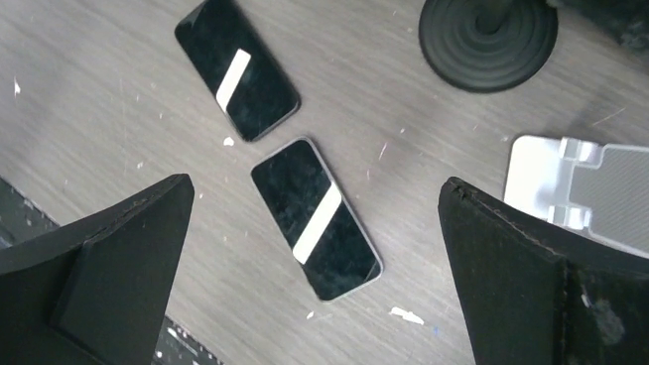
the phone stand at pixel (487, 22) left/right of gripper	Right
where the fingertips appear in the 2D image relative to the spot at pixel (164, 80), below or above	Below
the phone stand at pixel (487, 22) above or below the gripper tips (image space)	Above
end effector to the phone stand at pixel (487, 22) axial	19.6 centimeters
